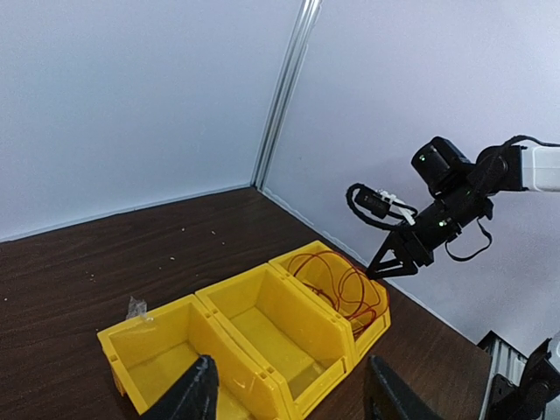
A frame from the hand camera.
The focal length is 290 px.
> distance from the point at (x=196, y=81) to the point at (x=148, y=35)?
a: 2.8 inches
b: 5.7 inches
b
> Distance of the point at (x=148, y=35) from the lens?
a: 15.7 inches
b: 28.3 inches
a
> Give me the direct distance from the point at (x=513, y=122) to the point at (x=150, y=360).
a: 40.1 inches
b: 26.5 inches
b
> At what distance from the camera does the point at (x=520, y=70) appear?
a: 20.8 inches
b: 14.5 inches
b
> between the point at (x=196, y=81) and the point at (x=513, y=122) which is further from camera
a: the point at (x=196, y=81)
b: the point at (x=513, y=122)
a
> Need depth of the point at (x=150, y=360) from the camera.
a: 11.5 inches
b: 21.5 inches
a
